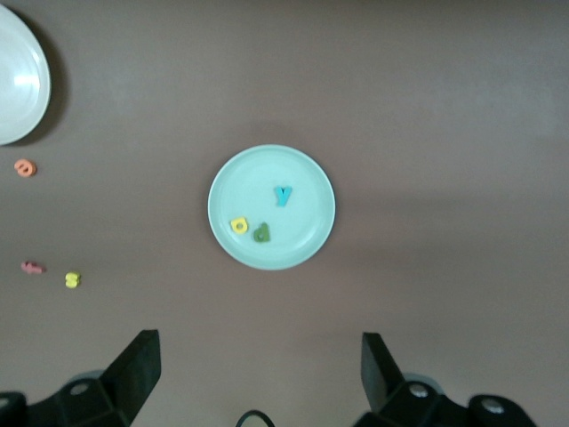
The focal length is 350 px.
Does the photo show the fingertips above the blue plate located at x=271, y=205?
no

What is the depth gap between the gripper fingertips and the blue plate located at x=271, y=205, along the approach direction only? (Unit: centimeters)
approx. 40.1 centimeters

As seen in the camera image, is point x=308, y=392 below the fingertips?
yes

